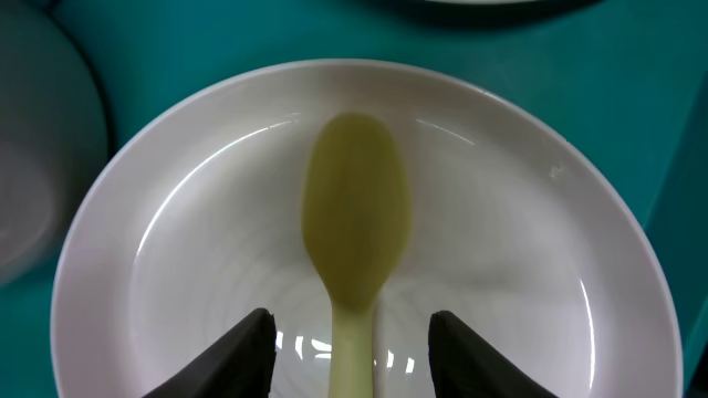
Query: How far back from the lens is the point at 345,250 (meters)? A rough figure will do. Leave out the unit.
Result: 0.11
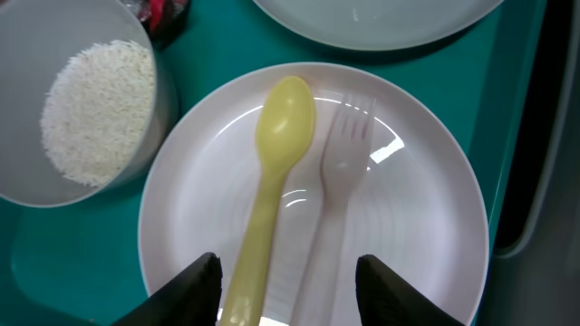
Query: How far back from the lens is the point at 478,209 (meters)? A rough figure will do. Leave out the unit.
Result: 0.15
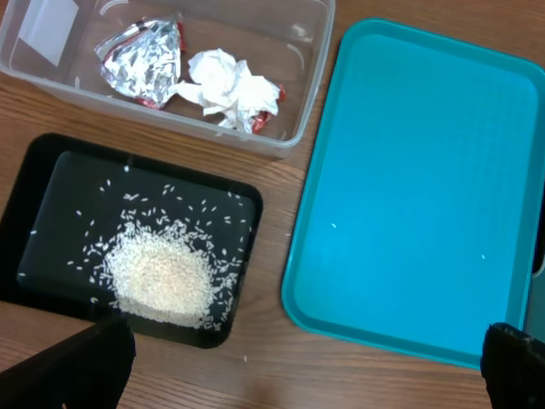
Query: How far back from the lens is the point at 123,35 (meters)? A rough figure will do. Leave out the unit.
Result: 0.44
